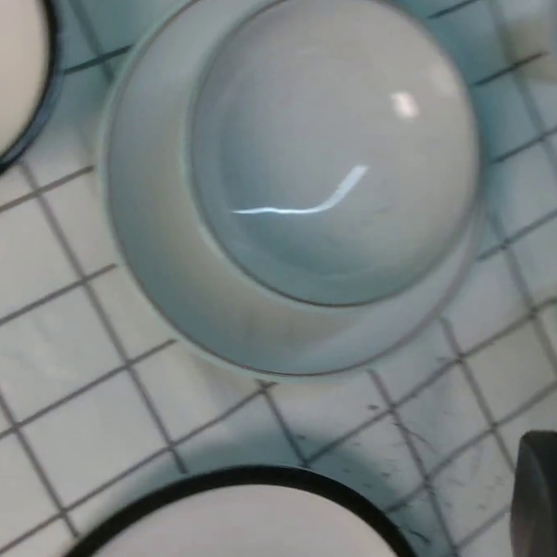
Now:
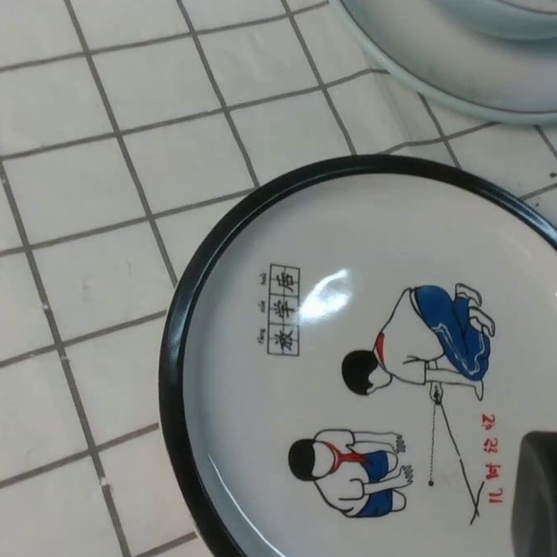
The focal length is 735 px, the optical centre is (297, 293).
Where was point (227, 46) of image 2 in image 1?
[10, 343]
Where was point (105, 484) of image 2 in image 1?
out of view
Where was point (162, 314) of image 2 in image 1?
out of view
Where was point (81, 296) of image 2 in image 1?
out of view
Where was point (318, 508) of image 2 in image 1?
out of view
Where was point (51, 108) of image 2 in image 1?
out of view
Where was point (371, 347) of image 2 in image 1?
out of view
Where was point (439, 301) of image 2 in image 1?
out of view
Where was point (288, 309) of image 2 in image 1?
out of view
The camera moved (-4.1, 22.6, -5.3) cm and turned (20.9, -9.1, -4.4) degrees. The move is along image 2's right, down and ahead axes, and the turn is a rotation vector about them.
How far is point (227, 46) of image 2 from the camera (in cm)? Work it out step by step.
Same point in image 1: (10, 343)
Lens distortion: small
Corrected for the turn = (10, 343) rotated by (-20.9, 9.1, 4.4) degrees = (106, 603)
Parallax in y = 603 − 46 = 557 px
Pixels from centre = 603 − 293 = 310 px
Depth = (focal length × move down − pixels from centre × move ahead) ÷ parallax = (735 × 22.6 − 310 × (-5.3)) ÷ 557 = (16611 − (-1643)) ÷ 557 = 18254 ÷ 557 = 32.8 cm
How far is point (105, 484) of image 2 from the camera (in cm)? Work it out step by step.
Same point in image 1: out of view, so can't triangulate
Estimated depth ≈ 25.5 cm
